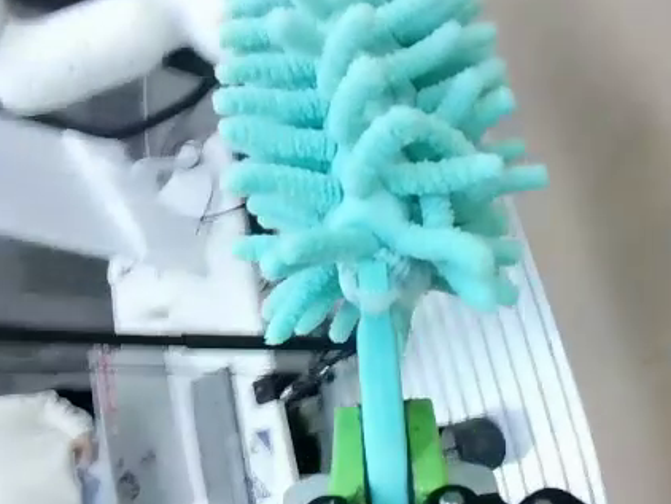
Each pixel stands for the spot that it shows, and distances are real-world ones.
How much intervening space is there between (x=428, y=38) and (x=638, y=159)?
452mm

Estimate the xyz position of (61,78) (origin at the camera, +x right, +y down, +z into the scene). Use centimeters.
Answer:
(-32.2, -20.4, 61.0)

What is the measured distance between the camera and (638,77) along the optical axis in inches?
19.35

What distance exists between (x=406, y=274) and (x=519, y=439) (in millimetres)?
538

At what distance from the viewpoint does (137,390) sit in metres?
0.953

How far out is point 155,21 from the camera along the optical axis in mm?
618

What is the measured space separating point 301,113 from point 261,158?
1.3cm

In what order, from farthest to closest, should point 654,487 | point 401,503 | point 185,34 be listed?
1. point 185,34
2. point 654,487
3. point 401,503

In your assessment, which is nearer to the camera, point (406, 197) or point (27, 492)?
point (406, 197)

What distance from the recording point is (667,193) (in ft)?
1.511

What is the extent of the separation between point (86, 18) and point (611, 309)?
0.645m

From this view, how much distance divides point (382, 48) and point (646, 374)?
44.1cm

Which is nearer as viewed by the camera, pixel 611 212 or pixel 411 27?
pixel 411 27

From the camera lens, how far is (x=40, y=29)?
0.595 m

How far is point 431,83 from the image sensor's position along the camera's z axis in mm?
128

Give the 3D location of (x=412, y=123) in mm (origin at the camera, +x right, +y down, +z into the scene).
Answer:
(15, -26, 112)

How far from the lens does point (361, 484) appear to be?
0.371ft

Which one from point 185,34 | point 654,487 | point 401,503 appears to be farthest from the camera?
point 185,34

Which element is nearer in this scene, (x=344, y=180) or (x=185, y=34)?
(x=344, y=180)

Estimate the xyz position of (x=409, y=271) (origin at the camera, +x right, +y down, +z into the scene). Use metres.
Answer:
(0.015, 0.004, 0.121)

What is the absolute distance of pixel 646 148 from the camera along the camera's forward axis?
1.587 ft

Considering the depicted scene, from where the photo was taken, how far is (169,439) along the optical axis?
966mm

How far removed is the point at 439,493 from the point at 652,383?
0.425 meters
